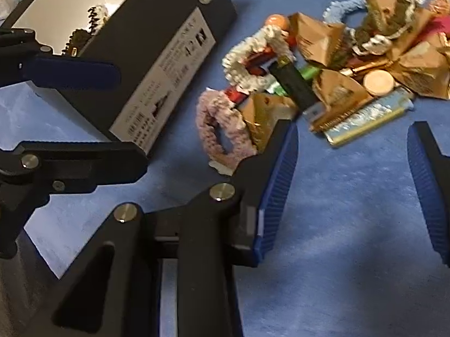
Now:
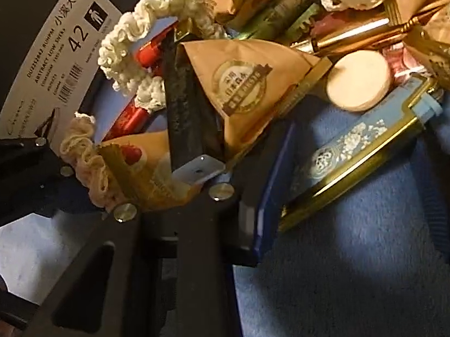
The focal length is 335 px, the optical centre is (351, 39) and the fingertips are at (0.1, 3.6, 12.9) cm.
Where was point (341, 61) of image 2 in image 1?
[366, 75]
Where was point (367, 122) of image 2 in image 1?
[381, 104]
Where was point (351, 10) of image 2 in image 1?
[371, 54]
